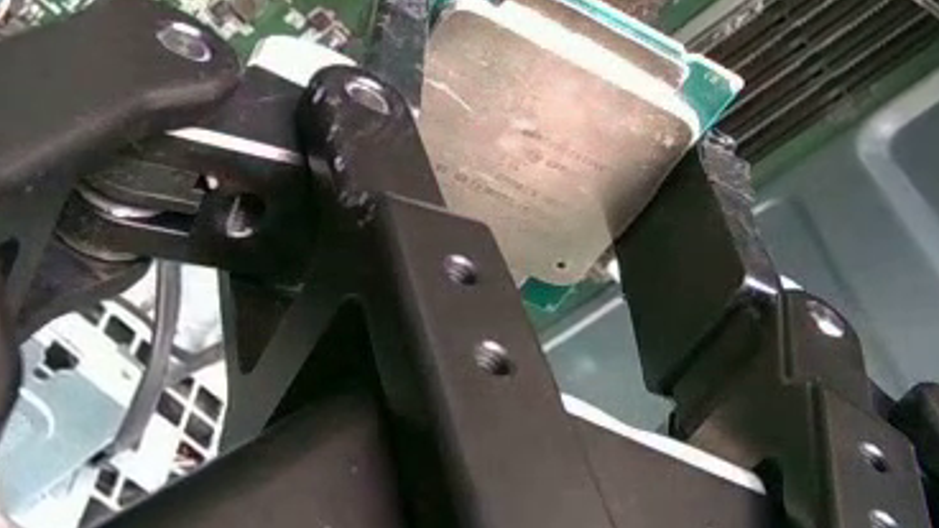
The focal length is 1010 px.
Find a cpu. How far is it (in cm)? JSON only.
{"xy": [557, 123], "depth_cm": 14.3}
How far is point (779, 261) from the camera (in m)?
0.279
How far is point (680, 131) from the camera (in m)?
0.145
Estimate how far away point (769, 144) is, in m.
0.295
